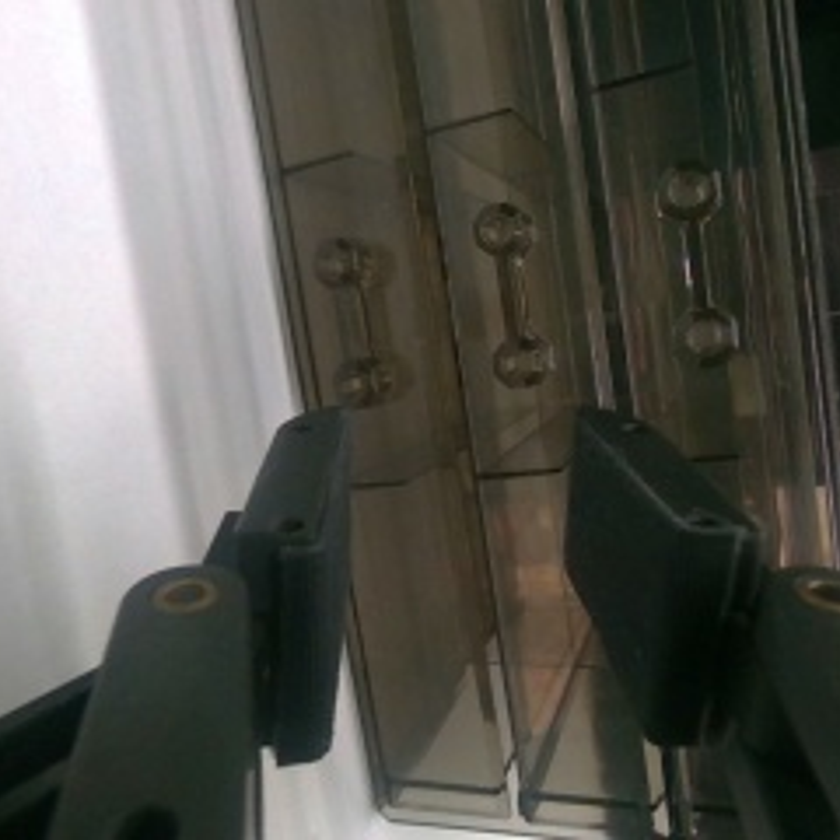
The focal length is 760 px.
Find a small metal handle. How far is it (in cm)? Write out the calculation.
Pixel: (505, 229)
Edge pixels: (500, 203), (528, 386)
Size in pixels = √((528 - 500)² + (386 - 203)²) = 185 px
Real size ≈ 3.7 cm
Distance from the camera = focal length · real size / size in pixels = 760 · 3.7 / 185 = 15.2 cm
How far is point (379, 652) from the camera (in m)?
0.17
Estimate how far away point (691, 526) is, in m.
0.07
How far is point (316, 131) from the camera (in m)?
0.16
